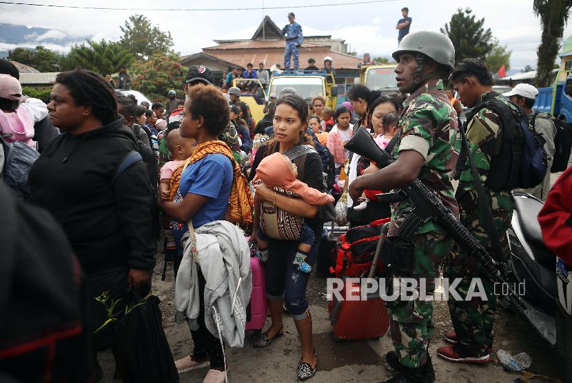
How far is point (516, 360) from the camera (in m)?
2.934
